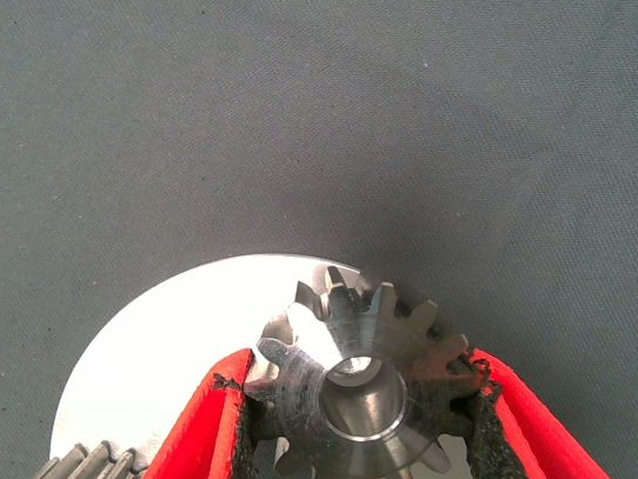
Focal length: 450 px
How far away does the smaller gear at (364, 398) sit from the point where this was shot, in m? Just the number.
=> 0.079
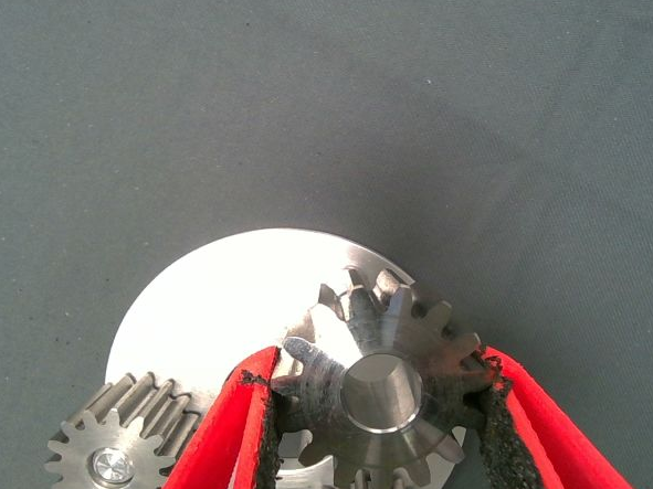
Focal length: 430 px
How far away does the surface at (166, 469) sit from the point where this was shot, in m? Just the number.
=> 0.136
